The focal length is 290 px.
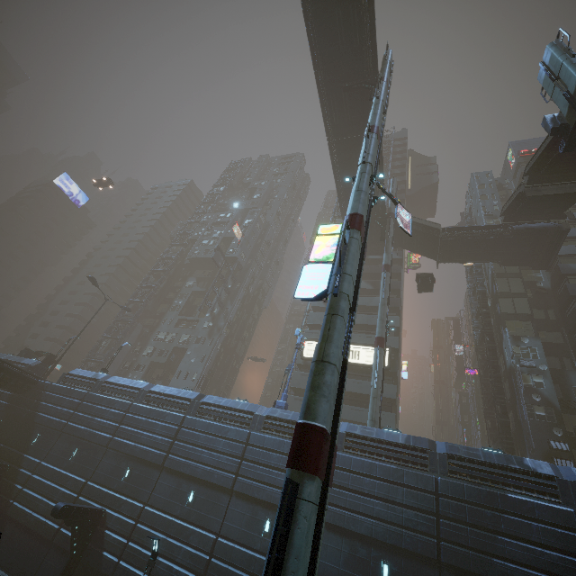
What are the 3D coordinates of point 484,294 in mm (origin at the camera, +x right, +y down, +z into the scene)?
(24645, 846, 36094)

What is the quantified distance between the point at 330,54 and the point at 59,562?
44.4 m

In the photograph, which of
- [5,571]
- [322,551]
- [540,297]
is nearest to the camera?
[322,551]

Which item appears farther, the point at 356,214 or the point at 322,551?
the point at 322,551

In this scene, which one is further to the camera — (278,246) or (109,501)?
(278,246)

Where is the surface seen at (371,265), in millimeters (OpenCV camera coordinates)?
(13035, -3593, 45094)

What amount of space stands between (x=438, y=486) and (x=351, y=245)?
14.6 m

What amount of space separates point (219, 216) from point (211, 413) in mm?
51437

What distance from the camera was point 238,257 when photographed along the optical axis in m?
54.7

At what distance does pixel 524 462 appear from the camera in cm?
1611

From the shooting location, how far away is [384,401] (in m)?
31.6

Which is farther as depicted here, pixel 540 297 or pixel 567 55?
pixel 540 297

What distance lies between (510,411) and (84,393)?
41.9 meters

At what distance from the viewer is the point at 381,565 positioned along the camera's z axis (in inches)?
577

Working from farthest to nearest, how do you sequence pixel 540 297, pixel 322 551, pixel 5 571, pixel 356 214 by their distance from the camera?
1. pixel 540 297
2. pixel 5 571
3. pixel 322 551
4. pixel 356 214

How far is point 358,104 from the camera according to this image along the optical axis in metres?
28.9

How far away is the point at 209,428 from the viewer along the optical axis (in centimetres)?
2180

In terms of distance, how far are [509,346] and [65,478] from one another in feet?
137

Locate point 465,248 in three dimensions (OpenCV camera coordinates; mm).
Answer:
(21582, -4754, 34969)

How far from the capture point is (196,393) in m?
25.2

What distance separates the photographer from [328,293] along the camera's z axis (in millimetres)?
10453

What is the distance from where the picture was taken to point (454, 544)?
14.4m

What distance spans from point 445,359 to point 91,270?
9478cm
